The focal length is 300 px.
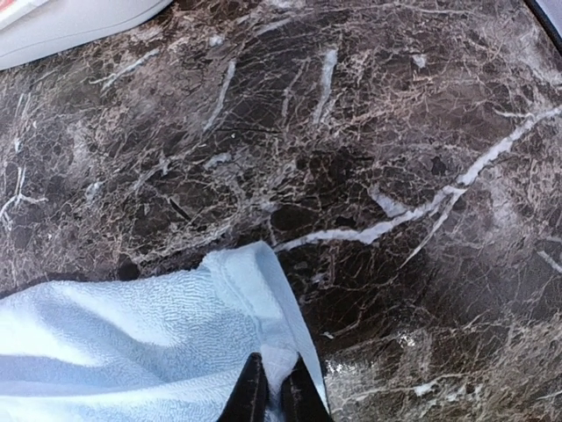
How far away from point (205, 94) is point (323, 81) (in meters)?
0.062

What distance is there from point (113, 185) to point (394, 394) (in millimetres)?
191

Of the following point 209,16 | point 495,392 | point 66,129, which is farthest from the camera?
point 66,129

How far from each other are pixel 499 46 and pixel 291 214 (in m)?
0.150

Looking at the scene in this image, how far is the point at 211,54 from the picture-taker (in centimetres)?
15.1

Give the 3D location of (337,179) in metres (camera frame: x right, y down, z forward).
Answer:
(0.029, -0.014, 0.133)

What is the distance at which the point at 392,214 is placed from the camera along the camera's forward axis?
127mm

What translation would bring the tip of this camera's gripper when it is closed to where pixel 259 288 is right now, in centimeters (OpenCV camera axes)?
(-0.6, -1.8, 3.4)

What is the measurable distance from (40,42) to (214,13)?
0.416 feet

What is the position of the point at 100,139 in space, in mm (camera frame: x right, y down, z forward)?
(-109, -46, 165)

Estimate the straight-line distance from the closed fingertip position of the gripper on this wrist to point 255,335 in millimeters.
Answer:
36

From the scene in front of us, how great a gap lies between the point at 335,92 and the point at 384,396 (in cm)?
15.1

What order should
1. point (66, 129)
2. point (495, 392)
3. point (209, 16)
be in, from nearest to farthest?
point (495, 392) < point (209, 16) < point (66, 129)

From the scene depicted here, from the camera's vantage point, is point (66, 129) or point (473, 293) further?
point (66, 129)

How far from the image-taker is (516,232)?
11.2cm

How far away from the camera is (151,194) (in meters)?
0.154

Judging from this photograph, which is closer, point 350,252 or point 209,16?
point 350,252

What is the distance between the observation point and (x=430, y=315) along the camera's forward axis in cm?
12.1

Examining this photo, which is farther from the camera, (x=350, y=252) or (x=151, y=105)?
(x=151, y=105)

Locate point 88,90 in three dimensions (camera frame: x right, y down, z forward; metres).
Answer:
(-0.129, -0.084, 0.172)

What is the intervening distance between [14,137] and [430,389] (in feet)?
1.154

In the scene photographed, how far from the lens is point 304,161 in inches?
5.40

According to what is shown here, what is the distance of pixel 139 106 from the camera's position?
0.160 metres

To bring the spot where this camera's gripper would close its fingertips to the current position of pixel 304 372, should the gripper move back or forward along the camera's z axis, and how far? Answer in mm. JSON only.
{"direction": "back", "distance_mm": 17}

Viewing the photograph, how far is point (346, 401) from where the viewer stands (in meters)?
0.127

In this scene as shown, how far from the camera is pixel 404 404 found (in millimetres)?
120

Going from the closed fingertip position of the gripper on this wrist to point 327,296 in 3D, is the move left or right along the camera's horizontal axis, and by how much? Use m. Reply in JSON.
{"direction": "right", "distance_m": 0.024}
